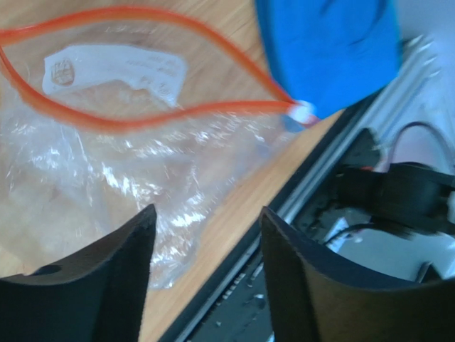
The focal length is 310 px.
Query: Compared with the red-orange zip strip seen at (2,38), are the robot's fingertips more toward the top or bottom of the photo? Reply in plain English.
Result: The robot's fingertips are nearer the bottom of the photo than the red-orange zip strip seen at (2,38).
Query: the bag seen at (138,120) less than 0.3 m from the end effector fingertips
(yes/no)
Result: yes
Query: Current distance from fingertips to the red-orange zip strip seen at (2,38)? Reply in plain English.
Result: Distance from the claw tips to the red-orange zip strip seen at (2,38) is estimated at 8.8 in.
